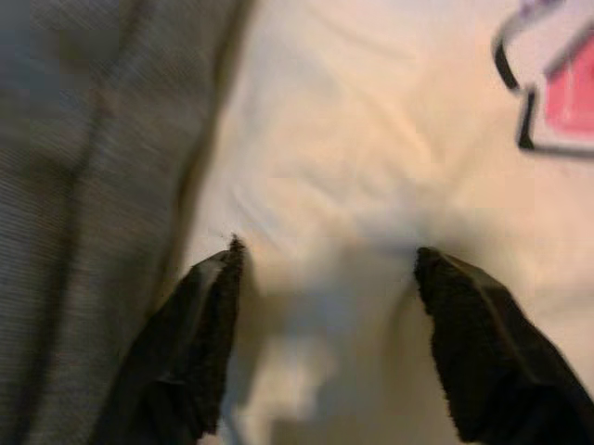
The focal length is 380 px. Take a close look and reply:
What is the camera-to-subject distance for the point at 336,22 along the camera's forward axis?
5.32 inches

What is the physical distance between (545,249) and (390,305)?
0.150 feet

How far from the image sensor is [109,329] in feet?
0.29

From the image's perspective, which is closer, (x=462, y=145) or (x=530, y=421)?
(x=530, y=421)

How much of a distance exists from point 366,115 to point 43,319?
101 millimetres

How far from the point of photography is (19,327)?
0.07 meters

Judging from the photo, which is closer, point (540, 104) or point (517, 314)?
point (517, 314)

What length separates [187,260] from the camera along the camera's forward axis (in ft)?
0.41

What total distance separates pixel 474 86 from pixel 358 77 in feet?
0.12

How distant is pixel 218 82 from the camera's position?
5.38 inches

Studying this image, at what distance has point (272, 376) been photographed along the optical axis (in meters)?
0.11

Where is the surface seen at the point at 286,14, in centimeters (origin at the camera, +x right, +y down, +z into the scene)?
(-0.4, -7.6, 14.1)

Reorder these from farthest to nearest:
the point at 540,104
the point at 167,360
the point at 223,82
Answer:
1. the point at 223,82
2. the point at 540,104
3. the point at 167,360

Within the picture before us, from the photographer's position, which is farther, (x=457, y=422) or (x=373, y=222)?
(x=373, y=222)

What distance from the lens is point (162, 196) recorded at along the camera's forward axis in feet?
0.34

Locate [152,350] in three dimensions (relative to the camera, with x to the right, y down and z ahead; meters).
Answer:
(-0.027, 0.025, 0.069)

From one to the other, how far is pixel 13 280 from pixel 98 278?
18mm

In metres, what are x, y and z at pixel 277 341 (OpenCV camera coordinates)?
(-0.006, 0.038, 0.115)

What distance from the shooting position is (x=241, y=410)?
11.5 cm

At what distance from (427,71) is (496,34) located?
2.3 cm

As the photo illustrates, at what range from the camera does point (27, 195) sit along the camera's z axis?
7.4 cm

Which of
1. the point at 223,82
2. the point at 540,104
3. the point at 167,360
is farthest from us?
the point at 223,82

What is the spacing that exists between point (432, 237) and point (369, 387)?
0.156ft
